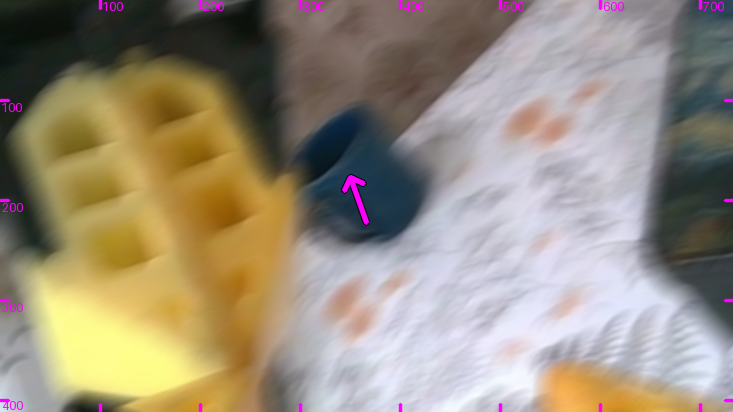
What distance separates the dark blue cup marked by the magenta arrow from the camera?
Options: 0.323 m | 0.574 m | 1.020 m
0.574 m
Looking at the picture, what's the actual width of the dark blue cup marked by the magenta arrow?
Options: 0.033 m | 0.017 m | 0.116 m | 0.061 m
0.116 m
